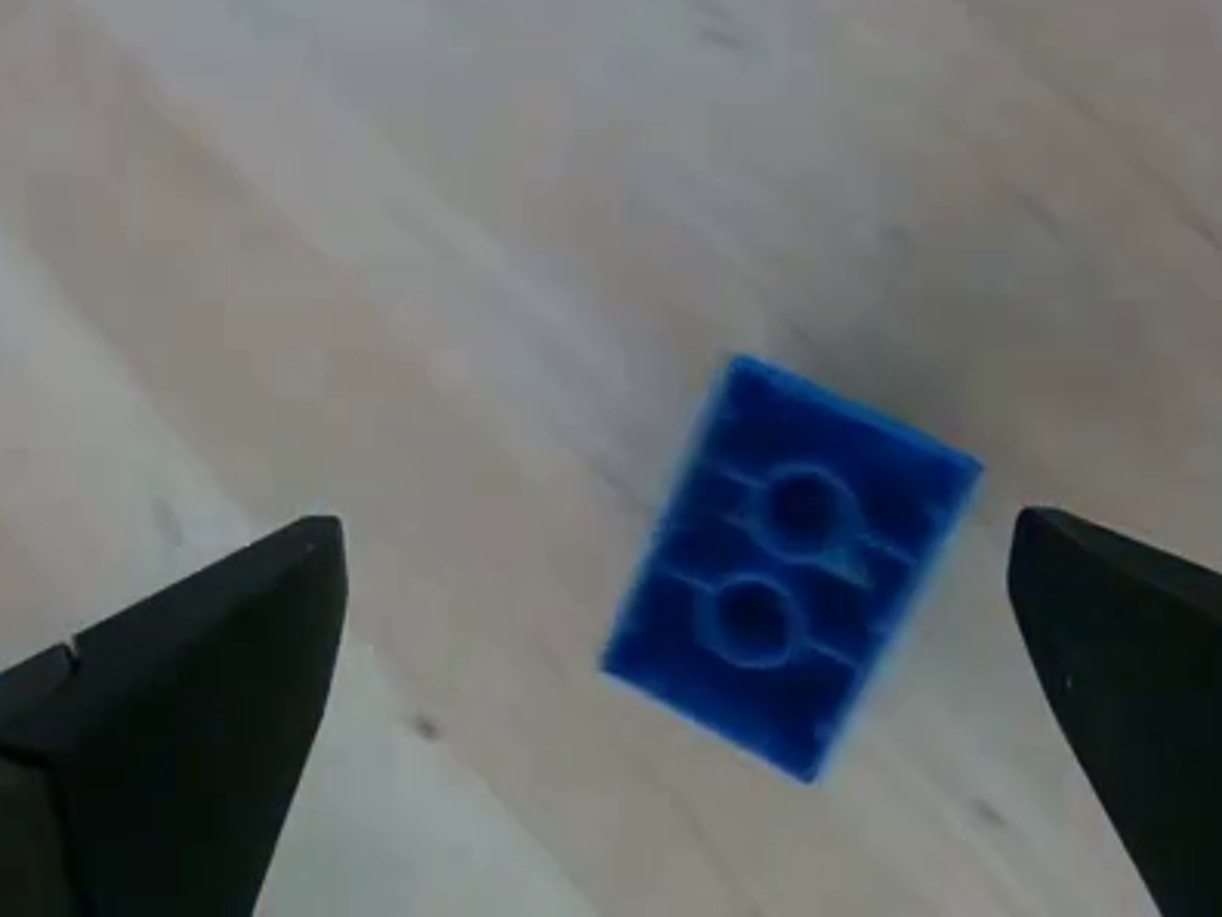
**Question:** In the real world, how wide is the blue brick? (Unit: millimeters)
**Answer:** 32 millimeters

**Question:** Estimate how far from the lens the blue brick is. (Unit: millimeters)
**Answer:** 127 millimeters

